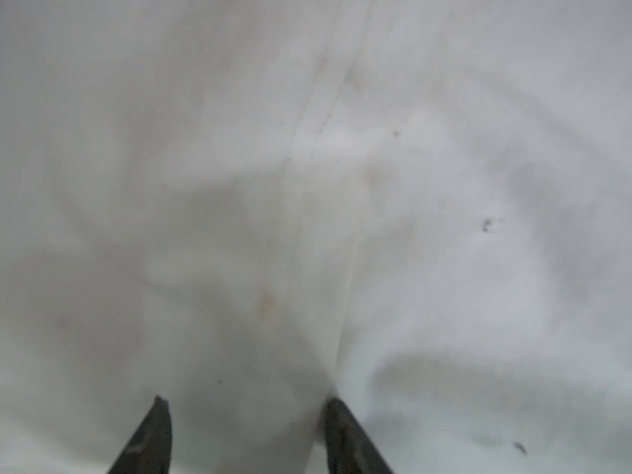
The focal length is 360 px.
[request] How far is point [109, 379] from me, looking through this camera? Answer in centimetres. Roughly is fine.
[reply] about 10cm
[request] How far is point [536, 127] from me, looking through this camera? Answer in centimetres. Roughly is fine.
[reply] about 8cm
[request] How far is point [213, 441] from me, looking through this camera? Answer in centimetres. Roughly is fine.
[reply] about 10cm
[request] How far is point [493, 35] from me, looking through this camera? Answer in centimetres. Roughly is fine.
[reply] about 8cm
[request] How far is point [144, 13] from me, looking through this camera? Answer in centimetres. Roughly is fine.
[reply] about 8cm
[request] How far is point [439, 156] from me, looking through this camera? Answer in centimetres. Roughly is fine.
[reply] about 9cm
